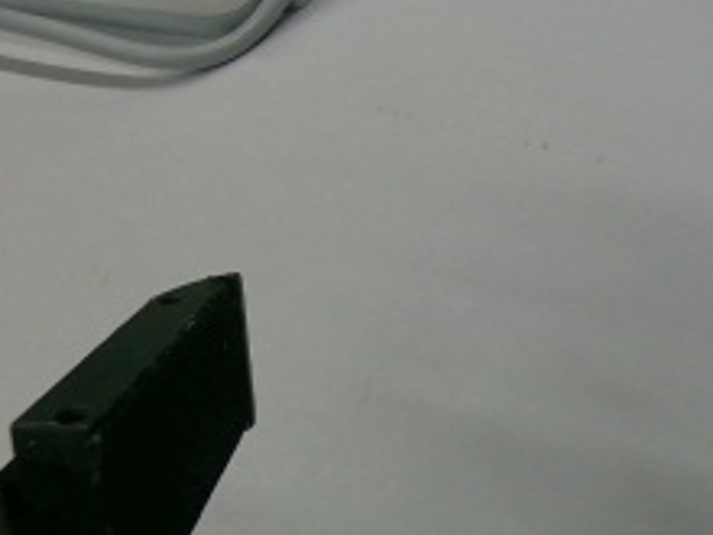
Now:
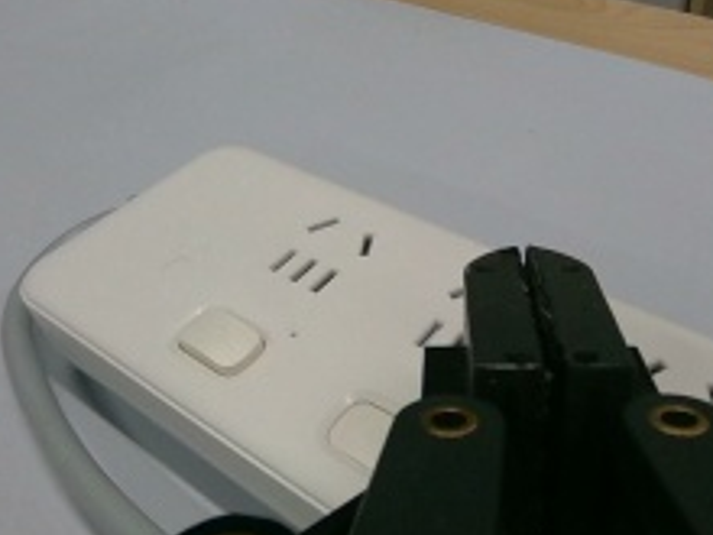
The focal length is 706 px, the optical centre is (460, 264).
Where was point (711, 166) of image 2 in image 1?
out of view
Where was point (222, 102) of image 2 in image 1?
out of view
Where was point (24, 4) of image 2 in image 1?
out of view
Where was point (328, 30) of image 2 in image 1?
out of view
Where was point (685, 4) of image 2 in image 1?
out of view
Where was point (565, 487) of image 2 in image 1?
on the gripper
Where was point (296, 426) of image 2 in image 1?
out of view
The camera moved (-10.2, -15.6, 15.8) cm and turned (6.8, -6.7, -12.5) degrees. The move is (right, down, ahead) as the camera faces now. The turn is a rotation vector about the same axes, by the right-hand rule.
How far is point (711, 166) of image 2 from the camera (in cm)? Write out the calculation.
Same point in image 1: out of view, so can't triangulate
Depth ~ 22.6 cm
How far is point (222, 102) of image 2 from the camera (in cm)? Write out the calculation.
Same point in image 1: out of view, so can't triangulate
Depth ~ 27.1 cm
